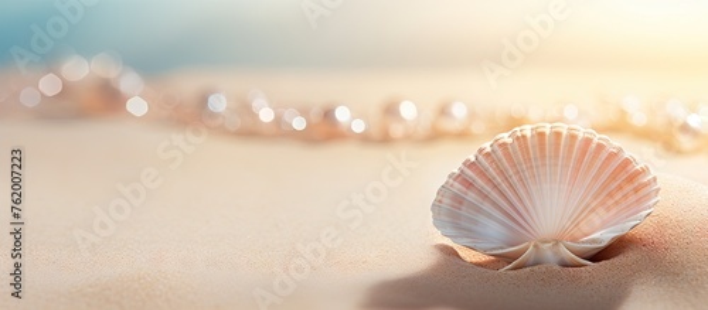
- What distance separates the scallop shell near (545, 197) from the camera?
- Roughly 424 mm.
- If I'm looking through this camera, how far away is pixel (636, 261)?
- About 417 mm.
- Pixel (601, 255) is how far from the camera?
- 427 mm.
